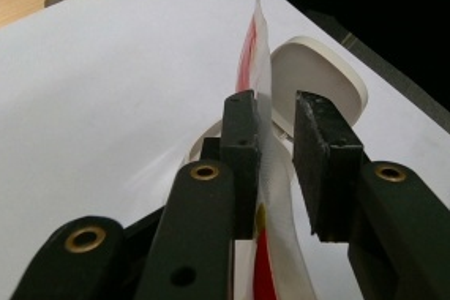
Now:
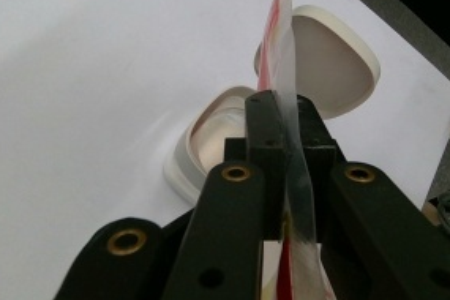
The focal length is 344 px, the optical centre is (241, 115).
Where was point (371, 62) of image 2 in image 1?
[359, 85]
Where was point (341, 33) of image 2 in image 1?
[329, 58]
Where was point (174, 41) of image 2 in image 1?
[183, 85]
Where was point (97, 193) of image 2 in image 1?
hidden
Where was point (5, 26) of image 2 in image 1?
[33, 63]
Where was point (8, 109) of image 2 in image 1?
[23, 134]
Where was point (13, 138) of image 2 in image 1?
[23, 160]
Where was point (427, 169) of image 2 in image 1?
hidden
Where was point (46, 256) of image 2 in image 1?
hidden
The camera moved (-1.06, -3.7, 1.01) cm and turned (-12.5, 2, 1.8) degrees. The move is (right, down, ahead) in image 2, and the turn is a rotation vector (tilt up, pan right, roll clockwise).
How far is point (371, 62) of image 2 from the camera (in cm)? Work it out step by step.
In image 1: (359, 85)
Lens distortion: small
With the camera's turn undone = (359, 85) rotated by (12.5, -2, -1.8) degrees = (348, 4)
Parallax in y = 4 - 62 = -58 px
Pixels from centre = 4 - 115 = -111 px
Depth = (focal length × move down - pixels from centre × move ahead) / parallax = (344 × (-3.7) - (-111) × 1.01) / (-58) = (-1272.8 - (-112.11)) / (-58) = -1160.69 / (-58) = 20.0 cm
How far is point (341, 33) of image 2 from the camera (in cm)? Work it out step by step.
In image 1: (329, 58)
Lens distortion: small
With the camera's turn undone = (329, 58) rotated by (12.5, -2, -1.8) degrees = (318, -25)
Parallax in y = -25 - 33 = -58 px
Pixels from centre = -25 - 115 = -140 px
Depth = (focal length × move down - pixels from centre × move ahead) / parallax = (344 × (-3.7) - (-140) × 1.01) / (-58) = (-1272.8 - (-141.4)) / (-58) = -1131.4 / (-58) = 19.5 cm
